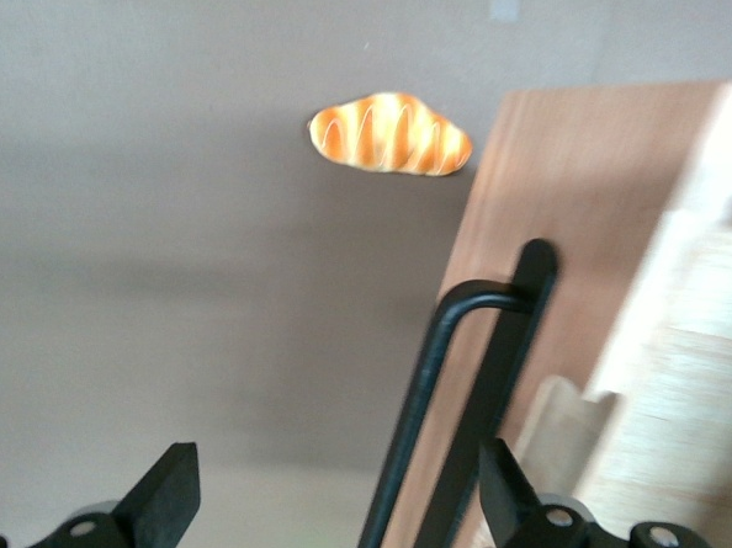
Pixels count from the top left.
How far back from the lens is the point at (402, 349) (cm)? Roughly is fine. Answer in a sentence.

Relative to the camera, the point at (402, 349) sits at a depth of 48 centimeters.

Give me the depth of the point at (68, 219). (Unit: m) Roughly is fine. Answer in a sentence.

The camera is separated from the point at (68, 219) by 0.40 meters.

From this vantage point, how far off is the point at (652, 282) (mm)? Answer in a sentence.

The distance between the lens and the point at (652, 282) is 130 millimeters.

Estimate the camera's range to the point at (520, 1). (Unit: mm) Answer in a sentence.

From the viewpoint of this photo, the point at (520, 1) is 387 millimeters away.

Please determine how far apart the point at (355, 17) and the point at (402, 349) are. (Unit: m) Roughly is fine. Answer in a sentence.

As the crow flies, the point at (355, 17) to the point at (402, 349) is 0.30 meters.

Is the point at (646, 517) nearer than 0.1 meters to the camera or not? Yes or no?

no

